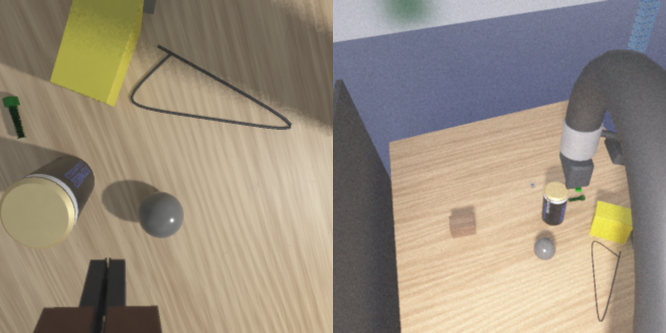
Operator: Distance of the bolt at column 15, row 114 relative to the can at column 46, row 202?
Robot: 5.9 inches
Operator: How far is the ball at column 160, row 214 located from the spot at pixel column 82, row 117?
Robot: 6.0 inches
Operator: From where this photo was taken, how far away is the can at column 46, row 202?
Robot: 7.5 inches
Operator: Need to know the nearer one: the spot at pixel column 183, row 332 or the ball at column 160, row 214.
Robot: The ball at column 160, row 214
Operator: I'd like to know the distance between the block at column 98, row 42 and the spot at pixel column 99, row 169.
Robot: 6.2 inches
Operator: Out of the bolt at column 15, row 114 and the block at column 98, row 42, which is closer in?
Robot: The block
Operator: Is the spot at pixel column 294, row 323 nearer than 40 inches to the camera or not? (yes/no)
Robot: Yes
